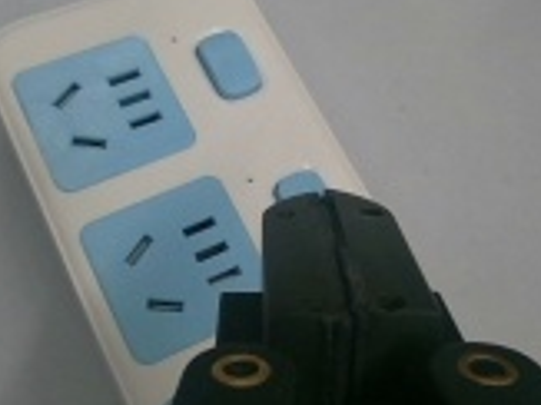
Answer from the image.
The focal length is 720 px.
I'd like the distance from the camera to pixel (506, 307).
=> 7.8 inches
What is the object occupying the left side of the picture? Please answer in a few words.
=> A power strip
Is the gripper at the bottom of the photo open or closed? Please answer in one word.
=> Closed
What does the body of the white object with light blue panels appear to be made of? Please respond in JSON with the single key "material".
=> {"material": "plastic"}
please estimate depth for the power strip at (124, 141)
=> 6.6 inches
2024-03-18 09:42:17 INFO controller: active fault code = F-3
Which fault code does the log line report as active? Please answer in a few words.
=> F-3
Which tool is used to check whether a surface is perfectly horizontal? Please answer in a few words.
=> A spirit level
